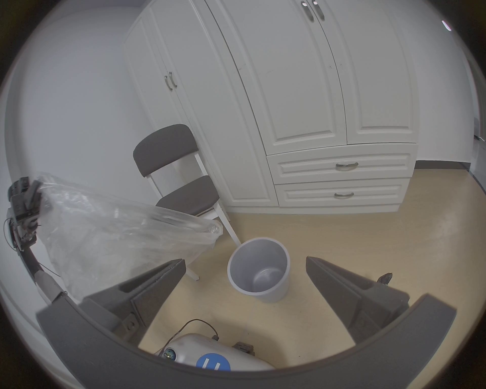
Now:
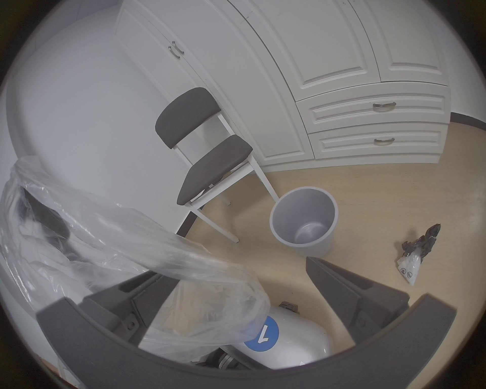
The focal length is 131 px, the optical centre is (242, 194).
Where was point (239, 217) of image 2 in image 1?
[201, 255]
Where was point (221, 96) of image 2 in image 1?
[201, 137]
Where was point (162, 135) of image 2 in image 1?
[138, 162]
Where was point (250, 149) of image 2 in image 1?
[217, 197]
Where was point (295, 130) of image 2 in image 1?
[263, 179]
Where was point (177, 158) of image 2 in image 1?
[148, 187]
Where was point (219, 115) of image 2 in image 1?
[196, 155]
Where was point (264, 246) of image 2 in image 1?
[223, 287]
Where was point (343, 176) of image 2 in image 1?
[303, 225]
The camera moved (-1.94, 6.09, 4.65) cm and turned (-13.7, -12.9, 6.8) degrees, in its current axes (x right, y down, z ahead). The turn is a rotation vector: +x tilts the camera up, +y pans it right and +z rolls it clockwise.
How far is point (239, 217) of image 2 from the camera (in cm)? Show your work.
Same point in image 1: (201, 255)
Lens distortion: small
Corrected for the turn = (201, 255) rotated by (13.7, 12.9, -6.8) degrees = (239, 221)
Shift in y = 221 − 217 = 4 px, too small to triangulate
Depth by eye ≈ 91.0 cm
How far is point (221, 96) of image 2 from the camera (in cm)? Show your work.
Same point in image 1: (201, 137)
Lens distortion: too large to triangulate
Depth by eye ≈ 64.4 cm
